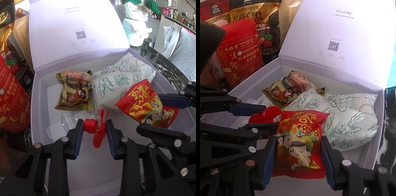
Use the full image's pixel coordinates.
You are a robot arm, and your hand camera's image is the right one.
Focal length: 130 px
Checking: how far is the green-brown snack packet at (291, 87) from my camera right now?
Looks like 0.204m.
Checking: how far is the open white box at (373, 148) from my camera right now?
Looks like 0.117m.
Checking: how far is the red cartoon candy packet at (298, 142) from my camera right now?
Looks like 0.100m.
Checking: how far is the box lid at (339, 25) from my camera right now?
Looks like 0.209m.
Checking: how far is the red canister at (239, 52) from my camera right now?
Looks like 0.211m.
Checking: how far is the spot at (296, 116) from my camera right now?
Looks like 0.123m.
